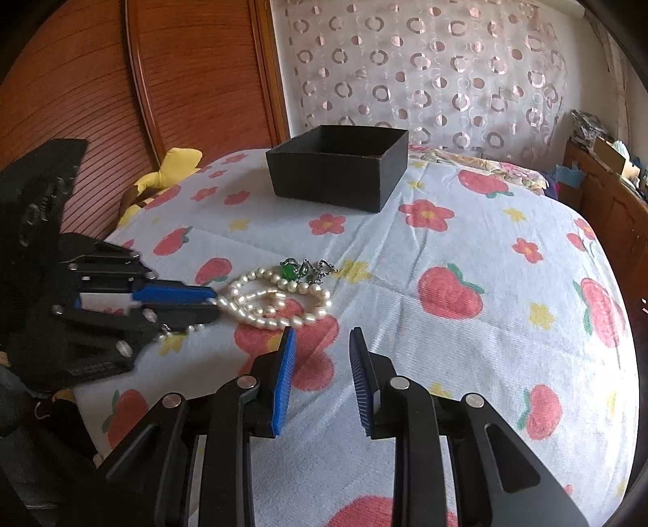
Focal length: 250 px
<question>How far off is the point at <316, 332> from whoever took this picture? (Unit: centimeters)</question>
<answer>14.7 centimeters</answer>
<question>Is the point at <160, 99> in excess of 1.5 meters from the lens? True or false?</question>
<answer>false</answer>
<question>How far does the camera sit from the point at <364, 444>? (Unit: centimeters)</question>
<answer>9.7 centimeters</answer>
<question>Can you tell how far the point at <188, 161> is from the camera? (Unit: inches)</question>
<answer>24.3 inches</answer>
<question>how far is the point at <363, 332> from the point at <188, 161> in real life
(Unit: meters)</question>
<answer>0.738 meters</answer>
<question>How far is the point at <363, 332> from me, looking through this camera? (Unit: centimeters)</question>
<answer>14.3 centimeters</answer>
